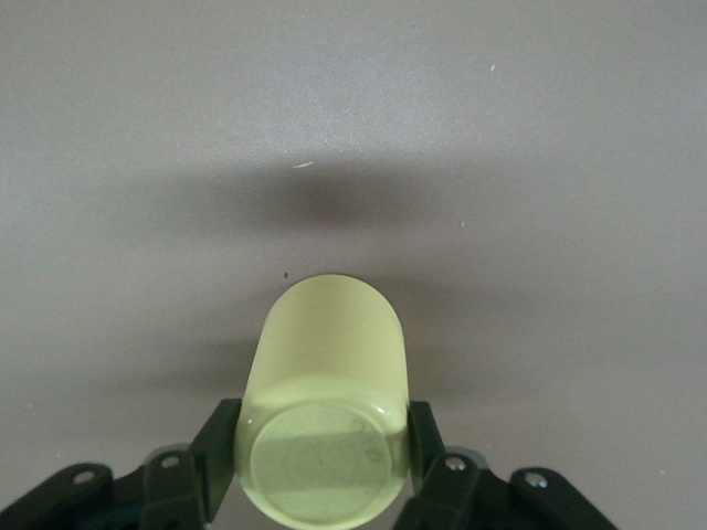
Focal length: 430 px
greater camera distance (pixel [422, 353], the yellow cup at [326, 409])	pixel [422, 353]
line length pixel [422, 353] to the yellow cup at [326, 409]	10 cm
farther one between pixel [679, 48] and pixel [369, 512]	pixel [679, 48]
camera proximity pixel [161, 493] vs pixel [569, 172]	pixel [161, 493]
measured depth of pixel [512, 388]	22 cm
